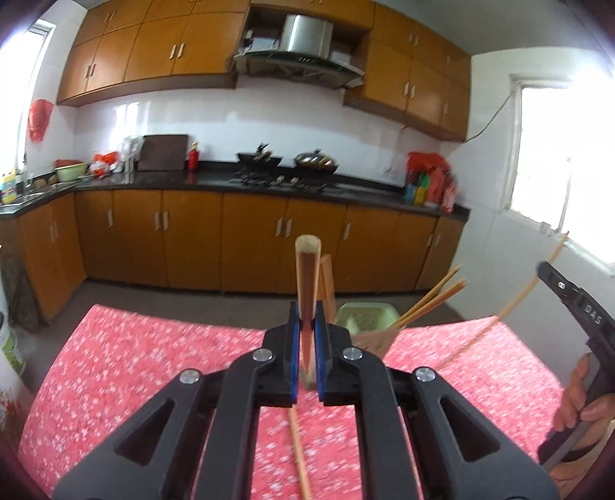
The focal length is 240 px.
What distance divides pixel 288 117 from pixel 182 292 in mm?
1492

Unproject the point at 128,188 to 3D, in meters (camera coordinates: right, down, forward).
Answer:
(-1.035, -0.363, 1.055)

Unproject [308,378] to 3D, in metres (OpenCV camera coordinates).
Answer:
(0.002, 0.201, 0.335)

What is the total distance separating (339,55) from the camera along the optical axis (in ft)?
4.738

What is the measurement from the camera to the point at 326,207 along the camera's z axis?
4.540 feet

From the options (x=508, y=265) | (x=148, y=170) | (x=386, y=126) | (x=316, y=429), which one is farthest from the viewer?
(x=386, y=126)

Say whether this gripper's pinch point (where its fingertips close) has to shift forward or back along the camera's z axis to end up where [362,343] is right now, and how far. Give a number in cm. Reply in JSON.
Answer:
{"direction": "forward", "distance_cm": 17.4}

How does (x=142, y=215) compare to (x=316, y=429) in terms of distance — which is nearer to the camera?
(x=316, y=429)

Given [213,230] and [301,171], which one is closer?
[213,230]

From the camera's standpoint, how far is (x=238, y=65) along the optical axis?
116.3cm

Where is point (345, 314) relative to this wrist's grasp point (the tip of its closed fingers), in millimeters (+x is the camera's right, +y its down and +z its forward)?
(59, 61, 218)

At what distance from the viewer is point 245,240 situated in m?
1.358

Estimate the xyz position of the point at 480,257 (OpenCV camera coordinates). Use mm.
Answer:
(1392, 55, 1523)

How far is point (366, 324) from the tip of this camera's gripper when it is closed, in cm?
26.1

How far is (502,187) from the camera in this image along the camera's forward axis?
4.227 ft

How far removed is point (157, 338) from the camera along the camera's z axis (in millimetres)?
362

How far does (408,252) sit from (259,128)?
146.4 cm

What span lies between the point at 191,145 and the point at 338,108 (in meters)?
1.196

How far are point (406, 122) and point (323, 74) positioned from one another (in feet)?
2.850

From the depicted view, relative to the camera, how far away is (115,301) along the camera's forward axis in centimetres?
114.2

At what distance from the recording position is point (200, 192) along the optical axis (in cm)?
118.2

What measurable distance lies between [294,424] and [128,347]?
1.057 feet

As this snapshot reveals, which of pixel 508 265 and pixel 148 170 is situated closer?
pixel 508 265

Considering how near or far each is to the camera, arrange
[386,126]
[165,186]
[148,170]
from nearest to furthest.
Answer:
[165,186] < [148,170] < [386,126]

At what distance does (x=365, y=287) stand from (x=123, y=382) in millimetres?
1635

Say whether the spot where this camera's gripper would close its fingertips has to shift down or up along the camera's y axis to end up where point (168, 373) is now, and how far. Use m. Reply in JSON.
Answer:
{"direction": "down", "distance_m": 0.167}

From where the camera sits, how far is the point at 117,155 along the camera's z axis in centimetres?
133.3
